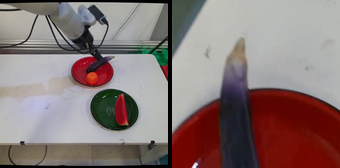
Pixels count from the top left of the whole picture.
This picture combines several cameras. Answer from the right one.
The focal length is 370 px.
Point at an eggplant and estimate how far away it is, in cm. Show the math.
Location: (240, 150)
Edge pixels: (220, 142), (254, 137)
Apparent span = sqrt((254 - 220)**2 + (142 - 137)**2) = 34 px
Real span ~ 3.4 cm
Distance = focal length * real span / apparent span = 370 * 3.4 / 34 = 37.0 cm
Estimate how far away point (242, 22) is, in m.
0.467
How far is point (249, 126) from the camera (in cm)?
36.5
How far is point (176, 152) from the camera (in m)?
0.402
